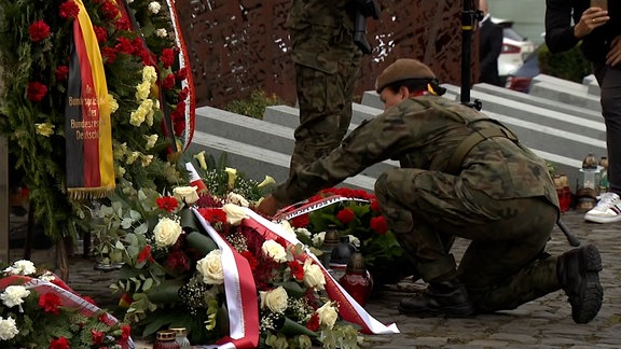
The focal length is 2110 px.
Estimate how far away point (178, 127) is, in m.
11.700
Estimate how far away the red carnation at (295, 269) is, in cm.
932.4
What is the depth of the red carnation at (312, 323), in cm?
926.7
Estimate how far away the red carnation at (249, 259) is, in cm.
929.8
